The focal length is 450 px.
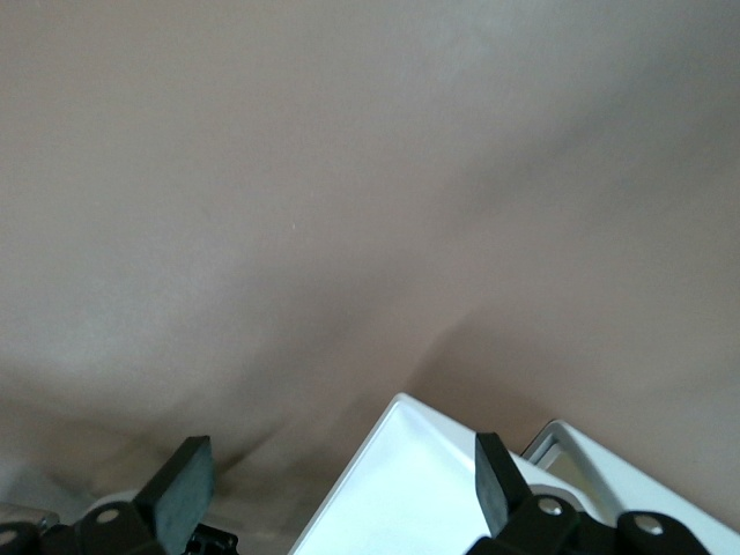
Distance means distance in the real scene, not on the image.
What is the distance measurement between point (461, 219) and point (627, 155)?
129 mm

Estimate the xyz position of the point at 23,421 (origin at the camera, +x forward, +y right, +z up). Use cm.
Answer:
(38.5, -30.3, -12.3)

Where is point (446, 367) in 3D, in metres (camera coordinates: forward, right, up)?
(0.371, 0.061, -0.073)

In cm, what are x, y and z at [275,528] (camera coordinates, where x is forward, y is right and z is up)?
(41.0, -9.0, -23.1)

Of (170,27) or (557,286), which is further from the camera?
(557,286)

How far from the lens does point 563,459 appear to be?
34.8 centimetres

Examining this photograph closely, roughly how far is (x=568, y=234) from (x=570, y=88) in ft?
0.345

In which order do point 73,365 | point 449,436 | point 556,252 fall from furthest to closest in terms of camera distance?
point 73,365
point 556,252
point 449,436

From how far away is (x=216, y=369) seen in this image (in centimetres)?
37.3

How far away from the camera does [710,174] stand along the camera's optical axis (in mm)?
331

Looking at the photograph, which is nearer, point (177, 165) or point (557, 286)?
point (177, 165)

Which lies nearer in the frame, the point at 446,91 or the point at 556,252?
the point at 446,91

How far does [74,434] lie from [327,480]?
22.6 centimetres

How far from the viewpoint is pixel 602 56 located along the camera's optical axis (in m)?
0.311

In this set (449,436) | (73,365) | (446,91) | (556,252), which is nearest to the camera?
(449,436)

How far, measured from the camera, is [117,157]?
13.01 inches

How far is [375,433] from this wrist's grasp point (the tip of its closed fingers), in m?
0.138

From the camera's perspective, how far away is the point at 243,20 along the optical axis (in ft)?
1.007

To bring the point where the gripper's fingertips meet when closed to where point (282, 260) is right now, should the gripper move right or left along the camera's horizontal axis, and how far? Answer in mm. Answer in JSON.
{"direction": "left", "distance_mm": 59}

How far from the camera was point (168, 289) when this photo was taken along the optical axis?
35.6 centimetres

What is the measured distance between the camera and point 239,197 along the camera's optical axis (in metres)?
0.337

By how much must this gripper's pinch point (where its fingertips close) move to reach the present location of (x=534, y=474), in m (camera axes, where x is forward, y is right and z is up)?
(0.120, 0.114, -0.065)

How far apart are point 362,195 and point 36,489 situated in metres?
0.396

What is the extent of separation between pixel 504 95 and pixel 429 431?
24.0 cm

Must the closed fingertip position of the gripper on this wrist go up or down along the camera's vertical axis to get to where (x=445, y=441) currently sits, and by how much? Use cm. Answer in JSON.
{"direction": "down", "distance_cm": 4.6}

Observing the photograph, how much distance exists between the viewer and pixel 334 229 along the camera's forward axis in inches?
13.52

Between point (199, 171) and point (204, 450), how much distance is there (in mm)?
246
